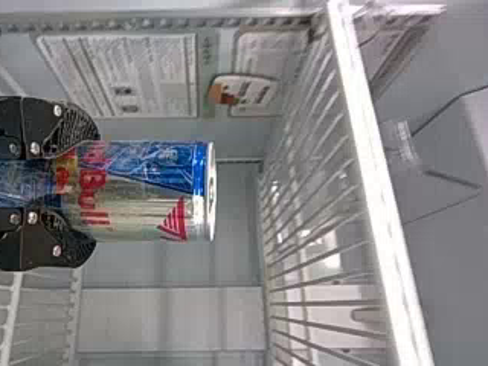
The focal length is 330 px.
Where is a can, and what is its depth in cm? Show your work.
Location: (130, 188)
Opposite edges: (80, 145), (80, 229)
Size in pixels = 229 - 145 = 84 px
Real size ≈ 4.4 cm
Distance from the camera = focal length · real size / size in pixels = 330 · 4.4 / 84 = 17.3 cm
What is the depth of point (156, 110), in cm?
39.2
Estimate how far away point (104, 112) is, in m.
0.39
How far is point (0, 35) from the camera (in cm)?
27.8
